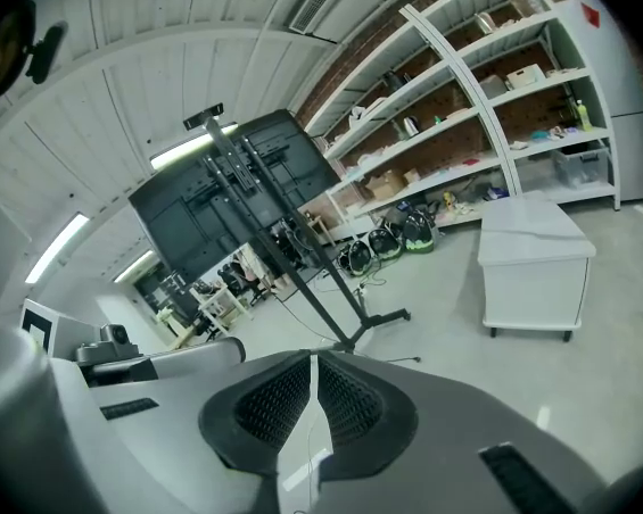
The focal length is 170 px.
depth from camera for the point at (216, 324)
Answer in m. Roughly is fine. 2.50 metres
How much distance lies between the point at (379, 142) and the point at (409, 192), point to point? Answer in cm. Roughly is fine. 100 centimetres
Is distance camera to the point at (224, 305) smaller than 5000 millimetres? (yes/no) Yes
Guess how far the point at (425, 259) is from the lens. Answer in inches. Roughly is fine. 62 inches
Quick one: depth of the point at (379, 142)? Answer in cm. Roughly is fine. 211 centimetres
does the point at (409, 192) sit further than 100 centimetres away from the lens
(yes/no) Yes
